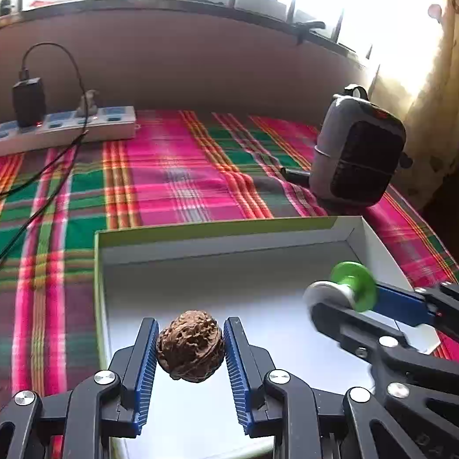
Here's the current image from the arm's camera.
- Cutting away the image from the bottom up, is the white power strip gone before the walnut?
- no
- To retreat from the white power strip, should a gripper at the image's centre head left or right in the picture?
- right
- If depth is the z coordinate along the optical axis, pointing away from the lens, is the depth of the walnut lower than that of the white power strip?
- yes
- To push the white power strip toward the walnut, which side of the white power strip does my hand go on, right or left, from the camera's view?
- left
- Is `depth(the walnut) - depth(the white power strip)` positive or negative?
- negative
